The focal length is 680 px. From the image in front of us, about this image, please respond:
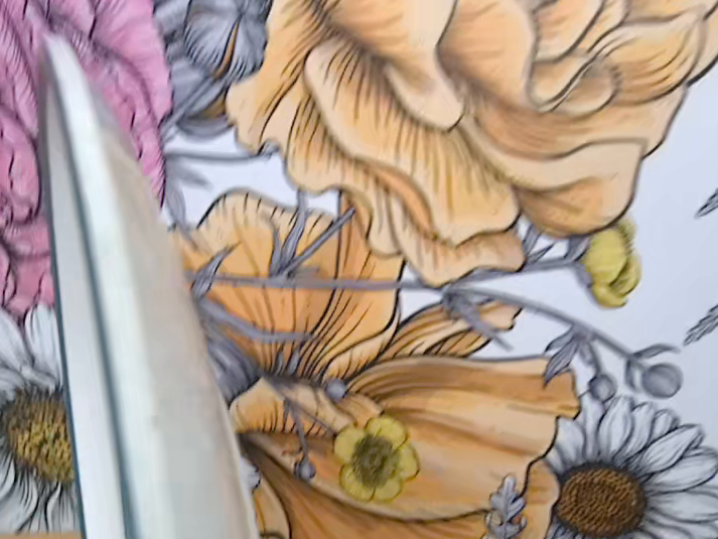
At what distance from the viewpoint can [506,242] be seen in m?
0.413

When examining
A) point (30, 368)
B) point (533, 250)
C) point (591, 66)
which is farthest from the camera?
point (30, 368)

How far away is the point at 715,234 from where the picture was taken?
39.5cm

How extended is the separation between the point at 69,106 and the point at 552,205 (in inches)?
13.94

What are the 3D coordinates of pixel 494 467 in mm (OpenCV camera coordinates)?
(86, 124, 448)

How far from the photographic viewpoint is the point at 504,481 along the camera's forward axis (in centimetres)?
44.9

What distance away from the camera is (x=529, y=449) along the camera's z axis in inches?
17.37

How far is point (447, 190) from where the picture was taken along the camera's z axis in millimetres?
412

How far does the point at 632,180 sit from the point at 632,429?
139mm

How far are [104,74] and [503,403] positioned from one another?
1.037 ft

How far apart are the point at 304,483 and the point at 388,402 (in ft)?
0.289

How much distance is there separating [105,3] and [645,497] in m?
0.436

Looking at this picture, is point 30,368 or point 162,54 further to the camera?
point 30,368

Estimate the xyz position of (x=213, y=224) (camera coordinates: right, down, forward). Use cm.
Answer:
(-9.7, -2.5, 43.8)

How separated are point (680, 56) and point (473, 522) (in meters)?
0.281

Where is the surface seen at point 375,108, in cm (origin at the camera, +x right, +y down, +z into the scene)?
(0.5, -8.2, 40.7)

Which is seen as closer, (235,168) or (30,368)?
(235,168)

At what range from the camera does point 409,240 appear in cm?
42.1

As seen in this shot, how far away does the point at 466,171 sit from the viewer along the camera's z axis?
408 mm

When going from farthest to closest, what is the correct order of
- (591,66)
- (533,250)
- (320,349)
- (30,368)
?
(30,368), (320,349), (533,250), (591,66)

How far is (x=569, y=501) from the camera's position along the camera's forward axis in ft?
1.463

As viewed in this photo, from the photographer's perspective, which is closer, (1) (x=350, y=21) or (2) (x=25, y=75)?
(1) (x=350, y=21)

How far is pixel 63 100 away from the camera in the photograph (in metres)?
0.080
